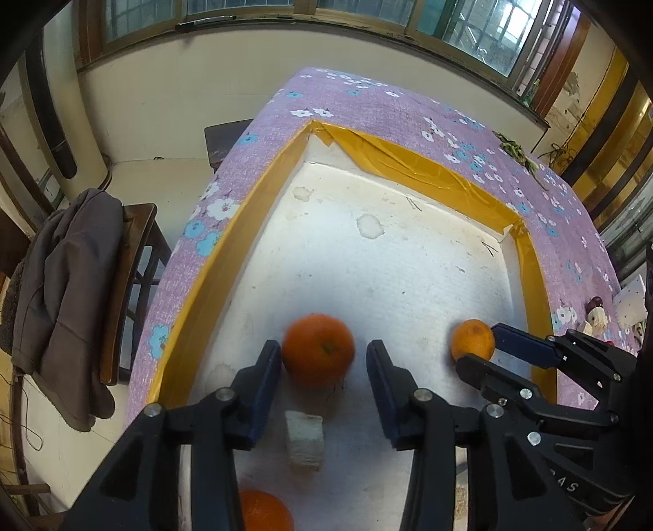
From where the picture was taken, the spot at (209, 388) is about 10.9 centimeters away.
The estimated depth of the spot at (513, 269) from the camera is 19.3 centimeters.
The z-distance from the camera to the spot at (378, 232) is 18.3 centimeters.
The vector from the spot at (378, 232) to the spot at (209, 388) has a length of 15.3 centimeters.
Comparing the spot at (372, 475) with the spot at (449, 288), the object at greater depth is the spot at (449, 288).
